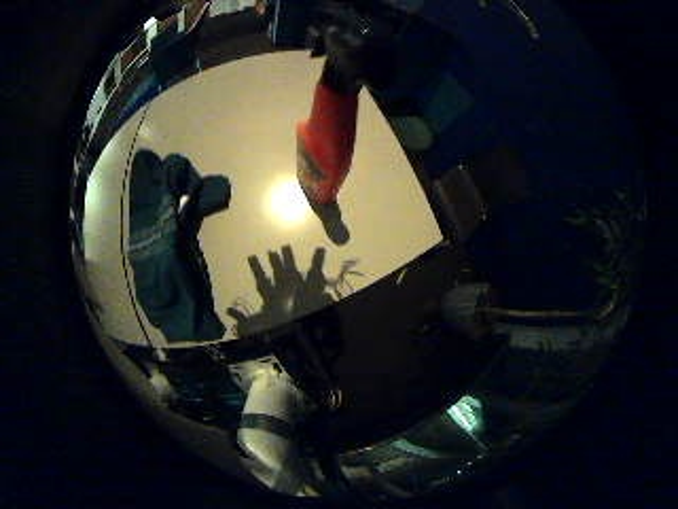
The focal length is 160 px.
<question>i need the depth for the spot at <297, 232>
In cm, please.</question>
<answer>The spot at <297, 232> sits about 28.0 cm away.</answer>
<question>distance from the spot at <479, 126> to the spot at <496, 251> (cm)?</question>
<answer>About 110.7 cm.</answer>
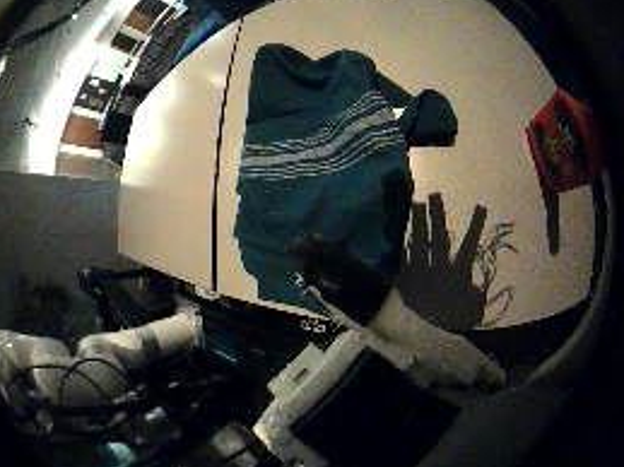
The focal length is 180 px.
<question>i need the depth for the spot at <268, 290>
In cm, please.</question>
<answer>The spot at <268, 290> sits about 26.5 cm away.</answer>
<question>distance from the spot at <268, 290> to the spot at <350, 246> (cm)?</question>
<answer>About 14.7 cm.</answer>
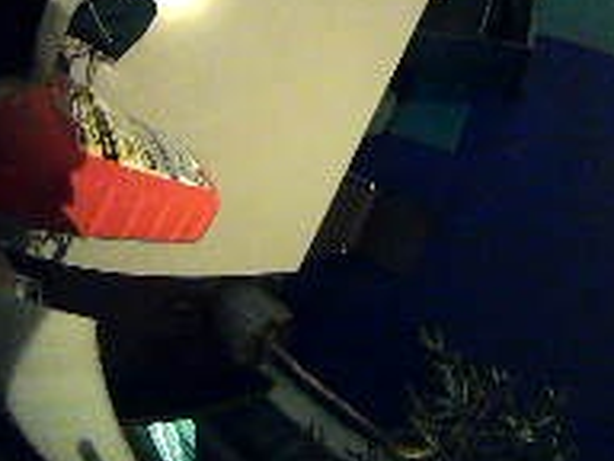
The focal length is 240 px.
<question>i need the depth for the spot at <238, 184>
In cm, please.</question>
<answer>The spot at <238, 184> sits about 33.5 cm away.</answer>
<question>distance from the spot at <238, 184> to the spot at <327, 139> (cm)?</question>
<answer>About 17.9 cm.</answer>
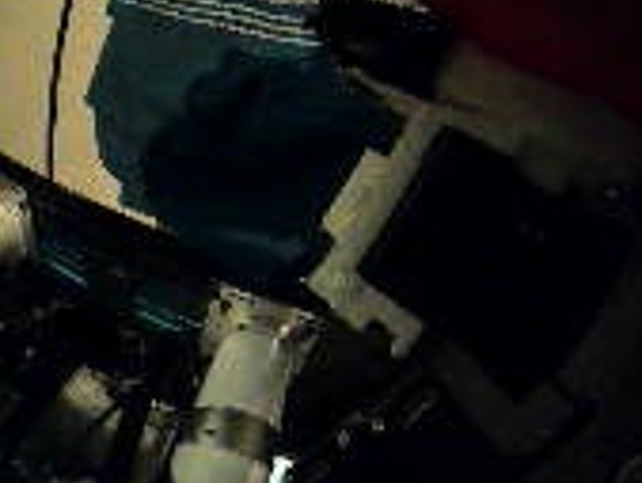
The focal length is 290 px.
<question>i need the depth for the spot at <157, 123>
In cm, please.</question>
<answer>The spot at <157, 123> sits about 17.7 cm away.</answer>
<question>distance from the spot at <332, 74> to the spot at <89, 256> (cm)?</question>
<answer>About 42.7 cm.</answer>
